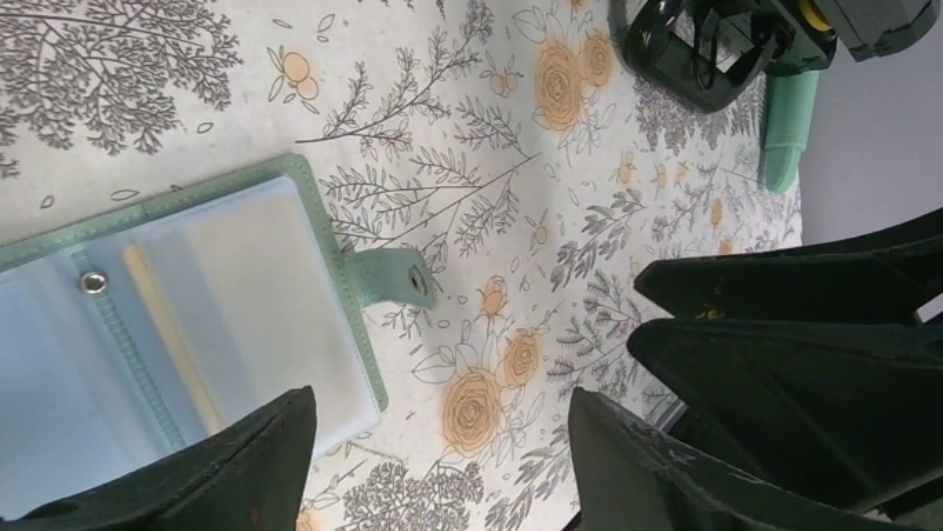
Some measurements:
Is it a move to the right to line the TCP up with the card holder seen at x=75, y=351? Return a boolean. false
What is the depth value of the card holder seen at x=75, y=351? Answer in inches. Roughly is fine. 6 in
